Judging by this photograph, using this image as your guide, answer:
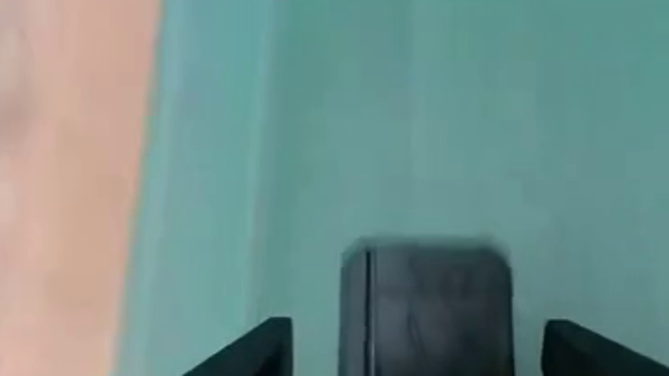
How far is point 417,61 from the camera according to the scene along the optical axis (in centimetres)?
21.8

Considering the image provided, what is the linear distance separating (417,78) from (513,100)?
0.112 ft

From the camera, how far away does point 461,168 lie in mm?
200

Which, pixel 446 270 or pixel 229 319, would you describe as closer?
pixel 446 270

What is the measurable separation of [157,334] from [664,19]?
205mm

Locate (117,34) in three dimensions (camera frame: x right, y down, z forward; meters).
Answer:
(-0.083, -0.059, 0.241)

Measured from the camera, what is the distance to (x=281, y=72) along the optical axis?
224mm

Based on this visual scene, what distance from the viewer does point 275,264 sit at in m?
0.197

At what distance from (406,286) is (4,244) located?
0.169 metres

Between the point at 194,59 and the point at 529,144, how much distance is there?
12.6cm

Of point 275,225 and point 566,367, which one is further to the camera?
point 275,225

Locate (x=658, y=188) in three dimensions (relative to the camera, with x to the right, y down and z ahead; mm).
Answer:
(105, 0, 188)

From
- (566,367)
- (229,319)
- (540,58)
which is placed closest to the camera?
(566,367)

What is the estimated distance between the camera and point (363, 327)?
4.02 inches

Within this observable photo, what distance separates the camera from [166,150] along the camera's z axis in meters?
0.219

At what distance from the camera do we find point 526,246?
18.7cm

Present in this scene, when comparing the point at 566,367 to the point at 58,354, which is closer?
the point at 566,367

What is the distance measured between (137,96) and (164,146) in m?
0.025

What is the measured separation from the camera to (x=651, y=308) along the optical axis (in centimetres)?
17.4

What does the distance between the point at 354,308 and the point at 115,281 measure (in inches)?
4.97

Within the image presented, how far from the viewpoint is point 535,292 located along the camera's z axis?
0.595 feet

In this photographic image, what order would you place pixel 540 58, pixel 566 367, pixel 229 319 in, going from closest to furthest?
1. pixel 566 367
2. pixel 229 319
3. pixel 540 58

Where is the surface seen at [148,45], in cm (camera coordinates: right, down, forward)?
(-7.0, -5.4, 23.8)
